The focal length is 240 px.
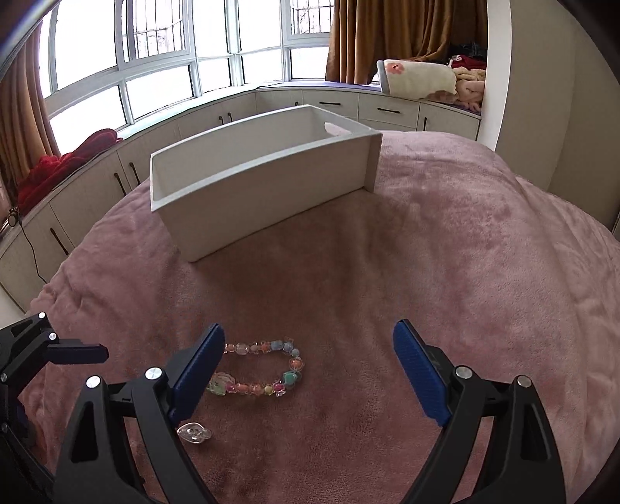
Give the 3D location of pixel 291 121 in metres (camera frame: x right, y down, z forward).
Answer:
(-0.032, -0.235, 0.365)

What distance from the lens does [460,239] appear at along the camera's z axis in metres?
0.224

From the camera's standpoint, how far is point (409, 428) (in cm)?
12.8

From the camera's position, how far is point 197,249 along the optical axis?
0.844ft

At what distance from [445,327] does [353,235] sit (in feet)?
0.474

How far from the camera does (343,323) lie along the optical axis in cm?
19.9

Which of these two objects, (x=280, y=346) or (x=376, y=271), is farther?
(x=376, y=271)

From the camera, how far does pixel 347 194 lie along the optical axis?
33.8cm

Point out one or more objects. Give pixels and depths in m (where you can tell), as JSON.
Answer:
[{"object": "windows", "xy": [87, 119]}, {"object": "folded quilt", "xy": [419, 83], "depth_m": 0.905}]

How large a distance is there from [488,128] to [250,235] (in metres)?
1.251

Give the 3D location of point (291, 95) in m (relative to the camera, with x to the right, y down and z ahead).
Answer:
(-0.113, -1.023, 1.247)

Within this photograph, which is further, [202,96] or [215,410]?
[202,96]

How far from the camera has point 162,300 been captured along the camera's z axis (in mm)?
222

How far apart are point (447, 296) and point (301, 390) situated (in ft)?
0.495

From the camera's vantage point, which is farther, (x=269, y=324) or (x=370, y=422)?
(x=269, y=324)

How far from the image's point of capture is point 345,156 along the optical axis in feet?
0.925

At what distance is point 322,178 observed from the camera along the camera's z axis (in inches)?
11.45

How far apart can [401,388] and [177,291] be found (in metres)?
0.236
